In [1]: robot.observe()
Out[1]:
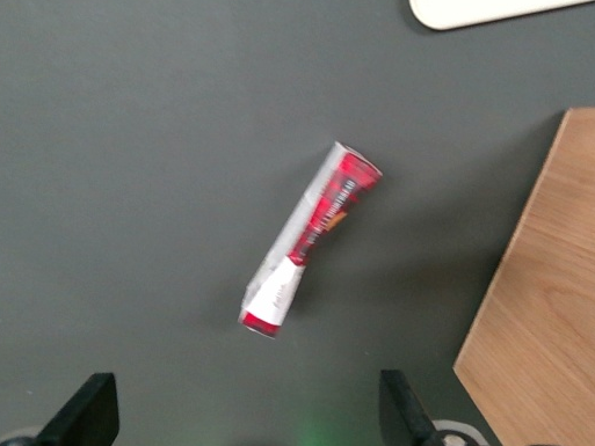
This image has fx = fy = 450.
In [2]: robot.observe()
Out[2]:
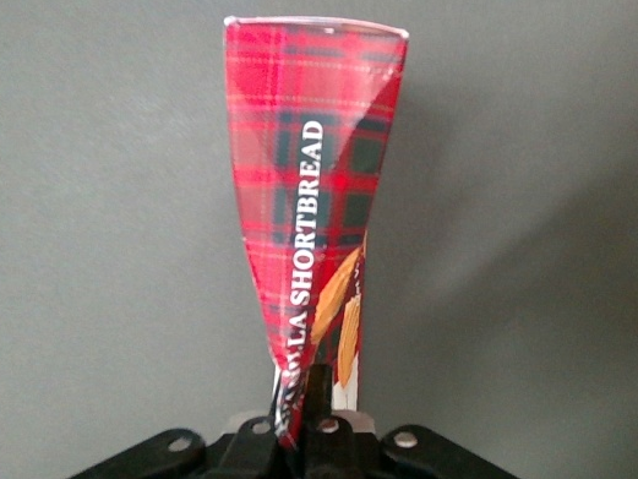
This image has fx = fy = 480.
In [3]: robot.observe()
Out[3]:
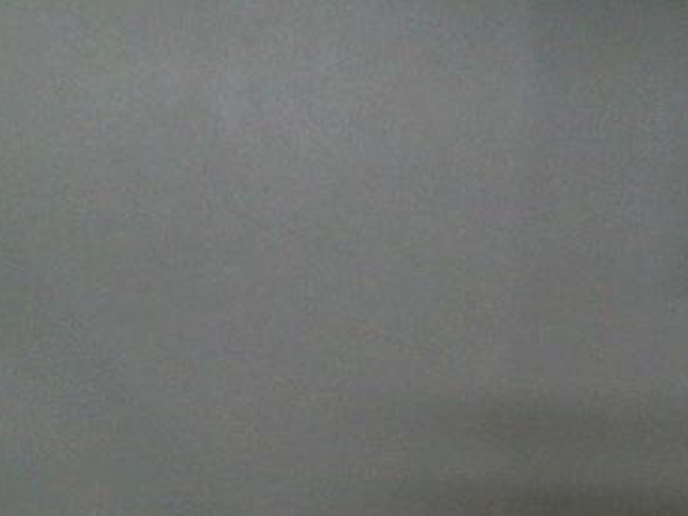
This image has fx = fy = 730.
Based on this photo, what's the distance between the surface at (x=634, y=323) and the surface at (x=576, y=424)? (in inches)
3 inches

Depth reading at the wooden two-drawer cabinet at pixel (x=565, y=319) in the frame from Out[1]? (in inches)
17 inches

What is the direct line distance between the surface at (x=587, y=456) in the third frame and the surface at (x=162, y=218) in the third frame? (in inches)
15 inches

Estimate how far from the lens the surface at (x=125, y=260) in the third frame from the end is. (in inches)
22 inches

